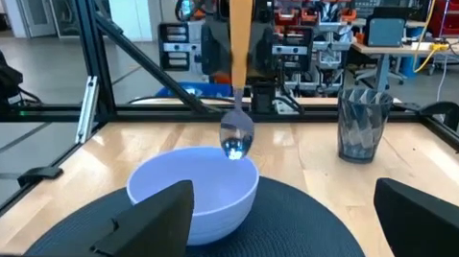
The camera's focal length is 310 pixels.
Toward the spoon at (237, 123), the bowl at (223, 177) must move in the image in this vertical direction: up.
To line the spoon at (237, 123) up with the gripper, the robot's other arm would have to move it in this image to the right.
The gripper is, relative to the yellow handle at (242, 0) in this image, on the right.
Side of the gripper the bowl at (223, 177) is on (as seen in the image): left
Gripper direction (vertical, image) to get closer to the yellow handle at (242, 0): up.
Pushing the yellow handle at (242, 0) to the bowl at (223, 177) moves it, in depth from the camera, farther
